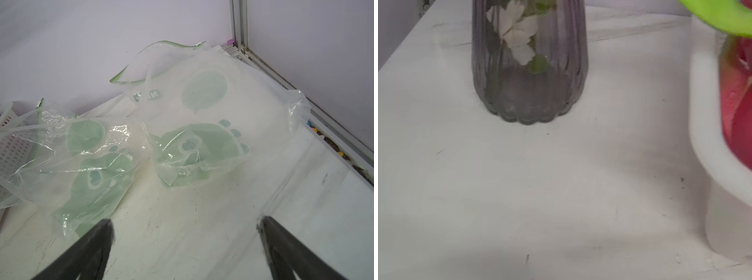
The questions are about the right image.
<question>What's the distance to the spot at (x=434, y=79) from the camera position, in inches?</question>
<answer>14 inches</answer>
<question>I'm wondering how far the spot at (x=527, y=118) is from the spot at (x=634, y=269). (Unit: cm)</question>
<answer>14 centimeters</answer>
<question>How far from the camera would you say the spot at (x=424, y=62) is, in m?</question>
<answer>0.38 meters</answer>
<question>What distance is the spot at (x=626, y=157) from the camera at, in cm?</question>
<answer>30 centimeters</answer>
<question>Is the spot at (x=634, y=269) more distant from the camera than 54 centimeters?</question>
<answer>no</answer>
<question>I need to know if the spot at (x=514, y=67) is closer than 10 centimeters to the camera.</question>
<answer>no</answer>
